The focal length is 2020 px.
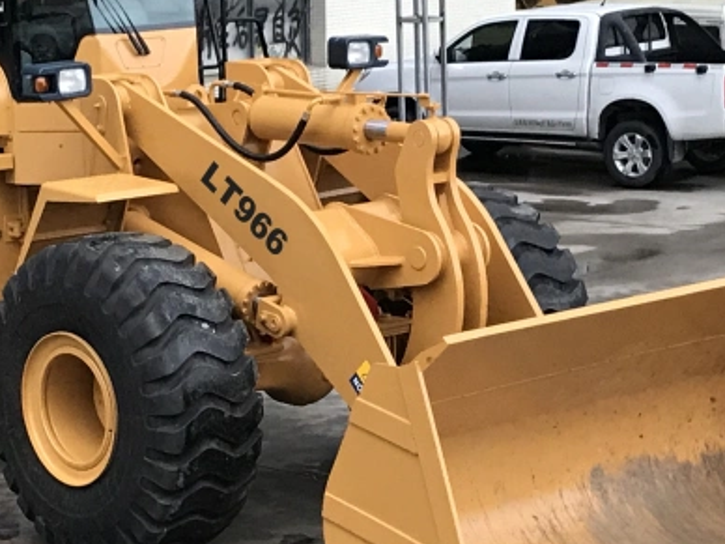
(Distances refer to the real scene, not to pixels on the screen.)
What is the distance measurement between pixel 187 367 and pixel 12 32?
2.45 m

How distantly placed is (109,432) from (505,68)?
12.0 metres

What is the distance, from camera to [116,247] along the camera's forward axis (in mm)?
7929

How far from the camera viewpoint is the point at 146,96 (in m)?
8.83

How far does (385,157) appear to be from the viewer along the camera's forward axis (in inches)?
348

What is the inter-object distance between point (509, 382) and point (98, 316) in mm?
1634

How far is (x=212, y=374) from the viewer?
7.63 meters

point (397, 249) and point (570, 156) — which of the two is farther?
point (570, 156)

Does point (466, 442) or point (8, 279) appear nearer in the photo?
point (466, 442)

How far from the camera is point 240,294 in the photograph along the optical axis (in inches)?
321

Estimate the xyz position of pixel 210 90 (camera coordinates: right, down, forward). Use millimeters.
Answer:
(-697, -830, 9238)

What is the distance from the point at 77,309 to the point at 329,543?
5.10 ft

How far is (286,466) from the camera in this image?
9.57m

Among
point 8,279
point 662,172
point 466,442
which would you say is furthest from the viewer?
point 662,172

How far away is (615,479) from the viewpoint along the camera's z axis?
794 centimetres

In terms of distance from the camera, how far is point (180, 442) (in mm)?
7564

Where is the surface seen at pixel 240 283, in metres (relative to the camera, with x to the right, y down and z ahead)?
(-0.50, 0.05, 8.19)

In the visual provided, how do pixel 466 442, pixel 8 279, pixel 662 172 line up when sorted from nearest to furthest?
pixel 466 442 → pixel 8 279 → pixel 662 172

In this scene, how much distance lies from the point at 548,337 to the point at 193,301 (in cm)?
139

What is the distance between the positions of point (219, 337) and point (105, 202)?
47.6 inches

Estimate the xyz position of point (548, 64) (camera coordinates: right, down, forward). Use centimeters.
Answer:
(175, -196, 1916)

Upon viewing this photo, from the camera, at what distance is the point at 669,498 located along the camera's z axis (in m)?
8.04

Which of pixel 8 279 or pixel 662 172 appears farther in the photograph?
pixel 662 172
